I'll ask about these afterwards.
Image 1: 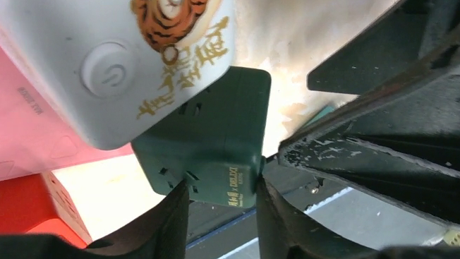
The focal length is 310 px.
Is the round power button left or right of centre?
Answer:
left
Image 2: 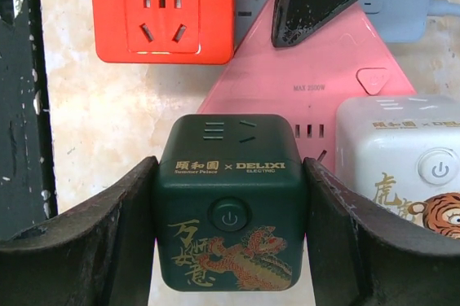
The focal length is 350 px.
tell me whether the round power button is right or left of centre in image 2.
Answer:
right
